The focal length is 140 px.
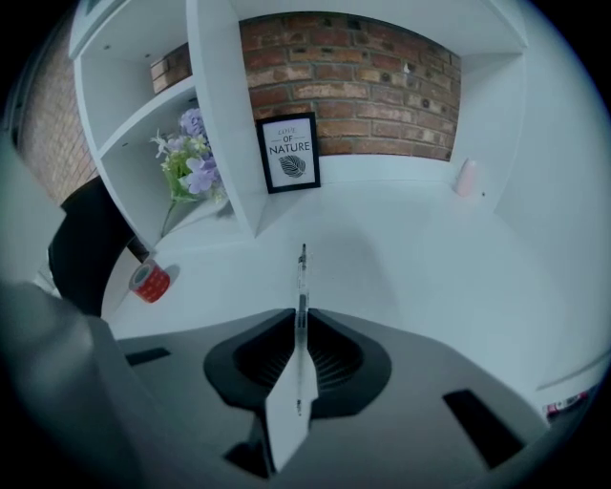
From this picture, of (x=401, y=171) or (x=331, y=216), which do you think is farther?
(x=401, y=171)

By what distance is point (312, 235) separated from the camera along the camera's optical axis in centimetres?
24.4

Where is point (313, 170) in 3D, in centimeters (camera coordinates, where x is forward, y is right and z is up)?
(37.3, 2.4, 19.2)

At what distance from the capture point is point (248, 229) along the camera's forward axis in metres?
0.237

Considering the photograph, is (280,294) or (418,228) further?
(418,228)

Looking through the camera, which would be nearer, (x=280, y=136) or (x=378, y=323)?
(x=378, y=323)

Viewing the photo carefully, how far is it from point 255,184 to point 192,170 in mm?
140

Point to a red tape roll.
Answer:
(150, 281)

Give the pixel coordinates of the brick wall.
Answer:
[363, 86]

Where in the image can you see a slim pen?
(302,277)

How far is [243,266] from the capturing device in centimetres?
20.4

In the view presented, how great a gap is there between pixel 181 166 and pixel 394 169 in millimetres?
529

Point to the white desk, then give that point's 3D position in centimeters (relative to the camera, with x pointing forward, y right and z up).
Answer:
[410, 277], at (16.4, 14.1, -4.9)

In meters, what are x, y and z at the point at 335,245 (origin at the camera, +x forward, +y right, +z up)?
(0.220, 0.048, -0.008)

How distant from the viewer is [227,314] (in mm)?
150

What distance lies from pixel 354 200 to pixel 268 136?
0.276 meters

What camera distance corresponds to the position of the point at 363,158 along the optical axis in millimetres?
372

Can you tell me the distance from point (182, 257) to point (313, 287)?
25.3 centimetres

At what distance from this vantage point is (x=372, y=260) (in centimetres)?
19.2

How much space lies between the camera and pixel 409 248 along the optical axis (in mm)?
200

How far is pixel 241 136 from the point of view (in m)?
0.213
